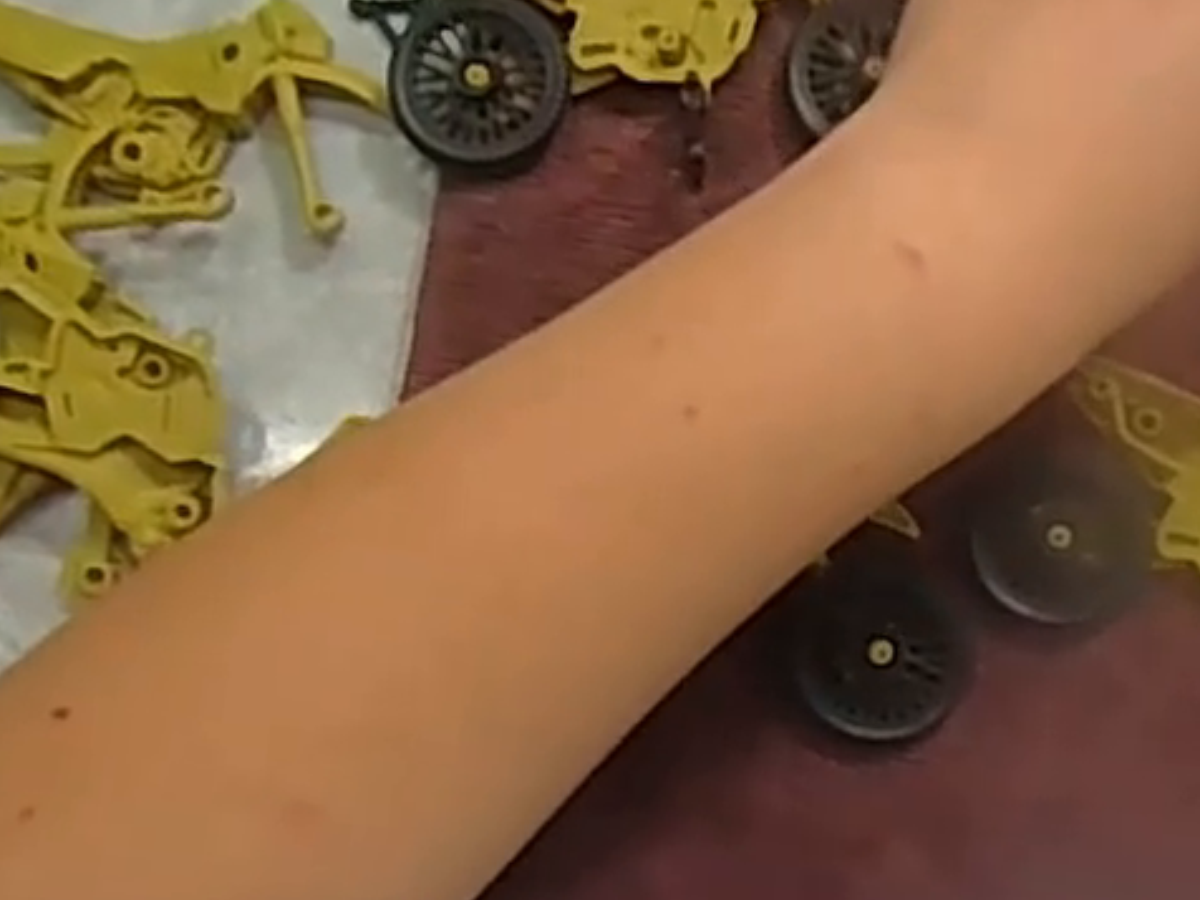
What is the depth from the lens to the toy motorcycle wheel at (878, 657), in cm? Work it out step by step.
Edges: (875, 537), (875, 750)
True size across the line of sight ≈ 4.4 cm
Apparent size = 750 - 537 = 213 px
Focal length ≈ 1670 px
Depth = focal length · true size / apparent size = 1670 · 4.4 / 213 = 34.5 cm
